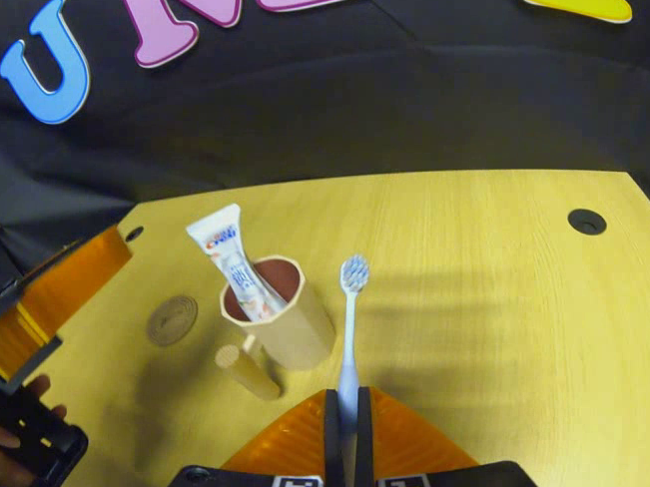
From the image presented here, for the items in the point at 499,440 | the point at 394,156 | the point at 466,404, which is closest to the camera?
the point at 499,440

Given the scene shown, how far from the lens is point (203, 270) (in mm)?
474

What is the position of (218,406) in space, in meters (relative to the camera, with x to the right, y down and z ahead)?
(-0.114, 0.191, 0.282)

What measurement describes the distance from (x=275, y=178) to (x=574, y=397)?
594 mm

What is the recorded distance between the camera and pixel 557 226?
32.8cm

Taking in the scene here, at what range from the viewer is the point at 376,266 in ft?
1.23

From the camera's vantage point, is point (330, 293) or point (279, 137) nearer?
point (330, 293)

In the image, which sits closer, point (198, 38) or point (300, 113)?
point (198, 38)

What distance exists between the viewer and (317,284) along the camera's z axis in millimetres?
381

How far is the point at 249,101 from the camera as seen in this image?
0.42 meters

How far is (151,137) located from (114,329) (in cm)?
40.1

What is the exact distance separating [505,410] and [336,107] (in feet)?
1.48

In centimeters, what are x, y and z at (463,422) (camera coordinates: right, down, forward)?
(11.0, 16.5, 20.4)

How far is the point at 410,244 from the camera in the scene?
0.38 m

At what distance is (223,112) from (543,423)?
59.1 centimetres

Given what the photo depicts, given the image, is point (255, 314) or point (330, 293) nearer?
point (255, 314)

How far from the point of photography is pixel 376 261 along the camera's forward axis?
38.0cm

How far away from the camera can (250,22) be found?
303 mm

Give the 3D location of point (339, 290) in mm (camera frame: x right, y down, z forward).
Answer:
(17, 61, 362)

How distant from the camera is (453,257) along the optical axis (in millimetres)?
346

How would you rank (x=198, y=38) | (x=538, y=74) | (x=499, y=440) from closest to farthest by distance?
(x=499, y=440)
(x=538, y=74)
(x=198, y=38)

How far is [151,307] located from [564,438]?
54.8 centimetres

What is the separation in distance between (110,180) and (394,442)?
0.89 metres
